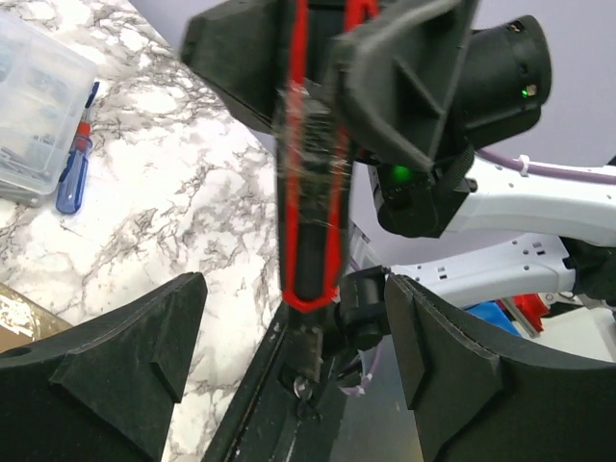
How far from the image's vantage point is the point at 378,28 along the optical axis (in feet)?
0.33

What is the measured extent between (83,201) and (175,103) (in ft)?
0.84

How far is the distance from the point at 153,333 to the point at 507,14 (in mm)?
623

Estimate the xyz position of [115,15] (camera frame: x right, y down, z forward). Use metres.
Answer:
(-0.312, -0.350, 0.593)

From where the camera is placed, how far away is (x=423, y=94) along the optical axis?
0.451 feet

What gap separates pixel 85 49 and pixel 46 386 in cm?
59.4

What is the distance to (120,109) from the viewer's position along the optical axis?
505mm

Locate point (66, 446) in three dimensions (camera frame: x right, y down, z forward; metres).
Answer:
(-0.045, 0.039, 0.069)

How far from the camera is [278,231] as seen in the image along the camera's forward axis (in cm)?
16.3

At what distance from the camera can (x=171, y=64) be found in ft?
2.08

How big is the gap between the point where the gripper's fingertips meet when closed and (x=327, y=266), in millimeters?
22

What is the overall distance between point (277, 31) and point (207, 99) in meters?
0.57

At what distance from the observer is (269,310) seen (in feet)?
1.70

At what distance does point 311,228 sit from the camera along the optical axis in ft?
0.52

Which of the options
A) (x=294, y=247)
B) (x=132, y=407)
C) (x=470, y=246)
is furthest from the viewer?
(x=470, y=246)

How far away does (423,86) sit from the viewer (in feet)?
0.45

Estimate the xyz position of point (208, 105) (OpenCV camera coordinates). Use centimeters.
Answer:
(-17.8, -22.6, 65.1)

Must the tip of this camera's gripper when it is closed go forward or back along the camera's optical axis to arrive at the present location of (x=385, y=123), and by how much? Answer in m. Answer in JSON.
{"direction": "back", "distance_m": 0.032}

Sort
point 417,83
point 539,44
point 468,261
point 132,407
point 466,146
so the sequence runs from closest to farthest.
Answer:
point 132,407 < point 417,83 < point 539,44 < point 466,146 < point 468,261

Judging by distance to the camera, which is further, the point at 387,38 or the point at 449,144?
the point at 449,144

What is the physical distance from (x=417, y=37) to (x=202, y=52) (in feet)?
0.25

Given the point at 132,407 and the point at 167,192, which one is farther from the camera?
the point at 167,192

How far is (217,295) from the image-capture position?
46.8cm

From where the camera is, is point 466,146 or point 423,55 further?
point 466,146

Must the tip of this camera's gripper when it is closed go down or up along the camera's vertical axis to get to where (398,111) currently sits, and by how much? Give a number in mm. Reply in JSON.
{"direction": "up", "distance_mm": 65}

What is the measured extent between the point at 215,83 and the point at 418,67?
7.9 cm

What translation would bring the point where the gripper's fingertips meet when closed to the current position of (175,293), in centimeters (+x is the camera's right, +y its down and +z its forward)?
(-3.6, -0.1, -3.0)
